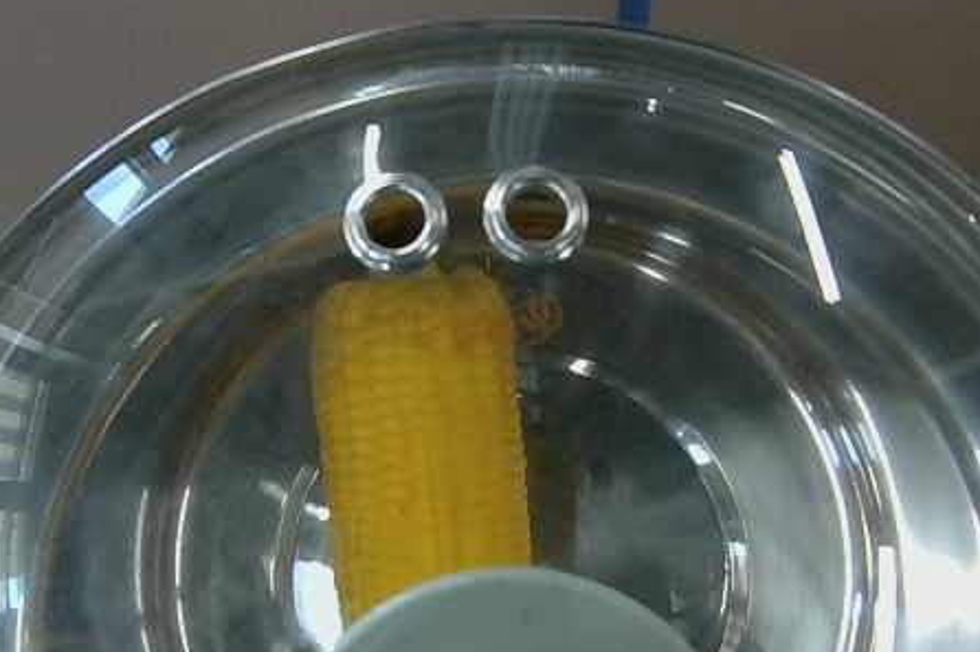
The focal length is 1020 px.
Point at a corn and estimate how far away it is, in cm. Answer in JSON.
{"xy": [414, 352], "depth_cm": 23.5}
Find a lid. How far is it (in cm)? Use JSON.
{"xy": [825, 413], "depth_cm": 24.8}
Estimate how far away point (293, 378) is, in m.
0.260
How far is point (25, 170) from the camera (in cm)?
33.5
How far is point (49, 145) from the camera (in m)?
0.334
